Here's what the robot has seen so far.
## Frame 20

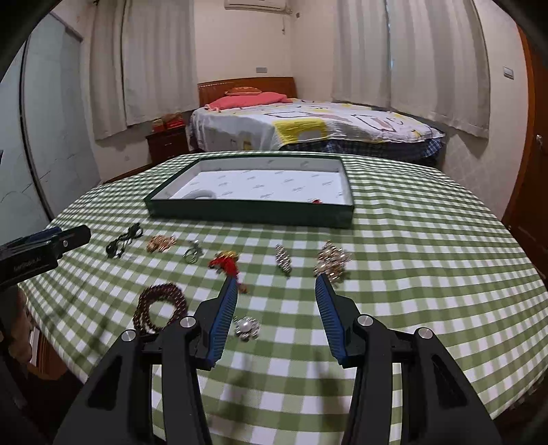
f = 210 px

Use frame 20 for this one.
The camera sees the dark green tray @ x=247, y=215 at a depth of 0.28m.
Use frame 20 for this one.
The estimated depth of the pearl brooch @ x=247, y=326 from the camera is 0.16m.
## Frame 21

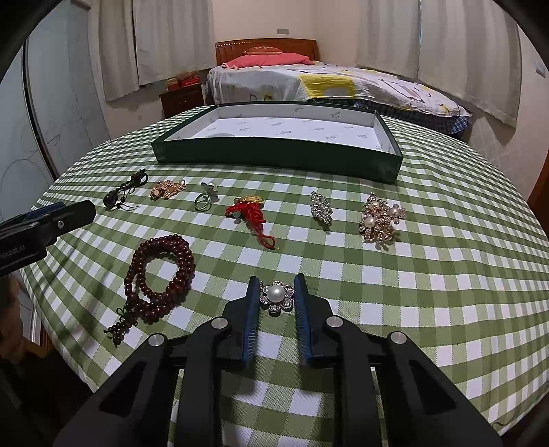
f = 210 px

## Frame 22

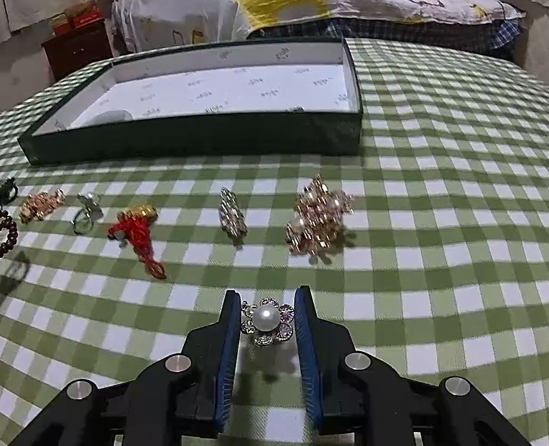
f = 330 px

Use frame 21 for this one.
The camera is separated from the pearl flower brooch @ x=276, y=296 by 0.12m.
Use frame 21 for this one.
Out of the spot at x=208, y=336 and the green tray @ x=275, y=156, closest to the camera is the spot at x=208, y=336.
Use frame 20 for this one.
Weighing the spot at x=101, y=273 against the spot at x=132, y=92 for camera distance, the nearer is the spot at x=101, y=273.
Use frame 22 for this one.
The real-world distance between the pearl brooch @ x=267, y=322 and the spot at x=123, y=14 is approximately 2.15m.
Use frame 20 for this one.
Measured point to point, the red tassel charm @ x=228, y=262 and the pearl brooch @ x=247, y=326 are 0.07m apart.
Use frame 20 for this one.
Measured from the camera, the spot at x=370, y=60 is 1.31m away.
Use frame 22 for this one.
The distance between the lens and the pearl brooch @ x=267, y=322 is 0.12m.
